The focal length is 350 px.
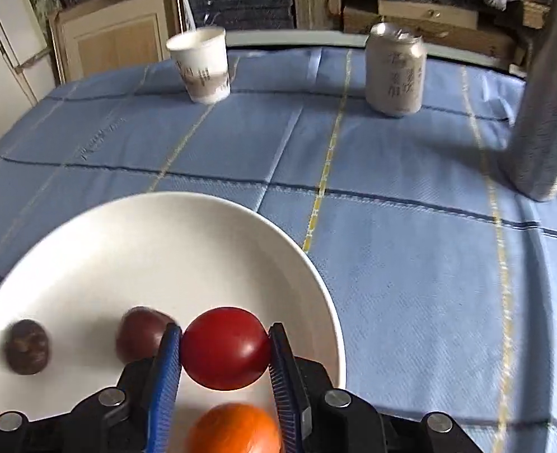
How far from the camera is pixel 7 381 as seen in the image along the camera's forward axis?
0.567 ft

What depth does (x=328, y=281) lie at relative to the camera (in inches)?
9.13

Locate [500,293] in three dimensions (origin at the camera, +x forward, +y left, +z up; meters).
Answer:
(0.210, -0.164, -0.044)

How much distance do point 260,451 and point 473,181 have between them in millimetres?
280

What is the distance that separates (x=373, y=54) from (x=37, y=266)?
36.8cm

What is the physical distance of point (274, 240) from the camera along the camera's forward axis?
21.5 centimetres

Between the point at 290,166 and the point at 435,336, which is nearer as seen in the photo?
the point at 435,336

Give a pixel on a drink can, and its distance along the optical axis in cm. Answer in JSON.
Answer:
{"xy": [395, 69], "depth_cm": 30.6}

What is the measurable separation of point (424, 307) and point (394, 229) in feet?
0.218

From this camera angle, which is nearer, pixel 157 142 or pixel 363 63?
pixel 157 142

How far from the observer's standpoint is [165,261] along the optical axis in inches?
9.43

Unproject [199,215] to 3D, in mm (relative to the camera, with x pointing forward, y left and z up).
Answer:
(241, 56, 8)

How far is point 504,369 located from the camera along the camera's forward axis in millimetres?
175

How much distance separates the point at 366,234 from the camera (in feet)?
0.834

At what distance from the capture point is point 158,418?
7.0 cm

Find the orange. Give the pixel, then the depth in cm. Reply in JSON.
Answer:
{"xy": [235, 447], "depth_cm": 12.5}

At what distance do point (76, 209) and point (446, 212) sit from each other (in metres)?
0.345

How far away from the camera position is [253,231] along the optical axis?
223mm

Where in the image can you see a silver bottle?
(555,106)

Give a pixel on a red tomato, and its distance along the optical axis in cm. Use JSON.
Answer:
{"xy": [224, 349], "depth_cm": 10.8}

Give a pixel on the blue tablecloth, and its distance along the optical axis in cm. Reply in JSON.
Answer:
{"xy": [420, 285], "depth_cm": 22.2}

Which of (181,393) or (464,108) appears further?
(464,108)

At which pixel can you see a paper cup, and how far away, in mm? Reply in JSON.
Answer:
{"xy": [202, 64], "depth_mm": 362}
